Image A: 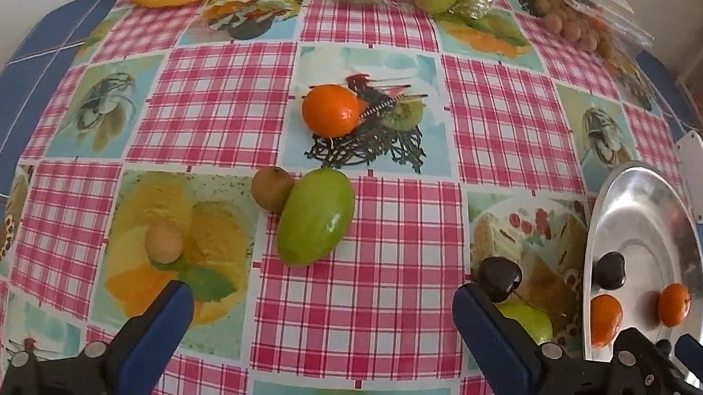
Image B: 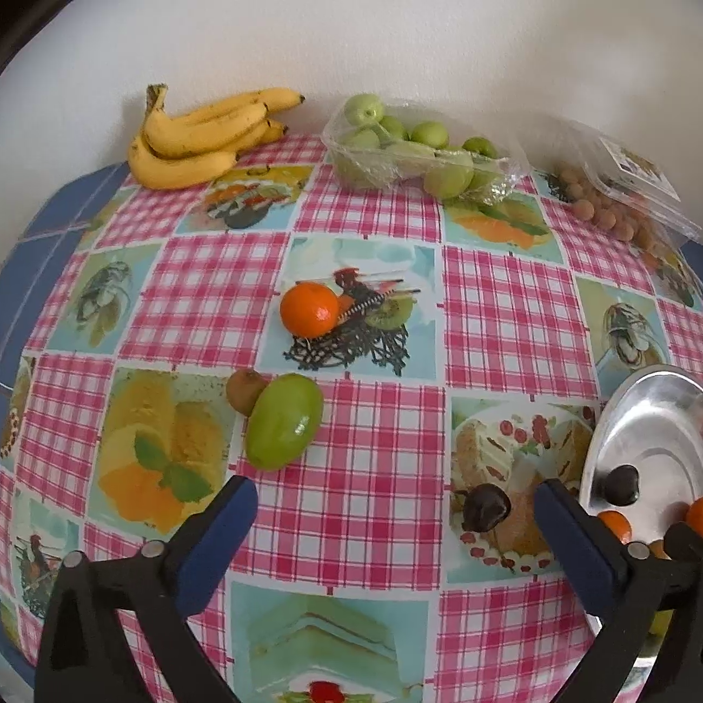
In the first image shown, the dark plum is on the right.
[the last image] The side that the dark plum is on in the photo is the right.
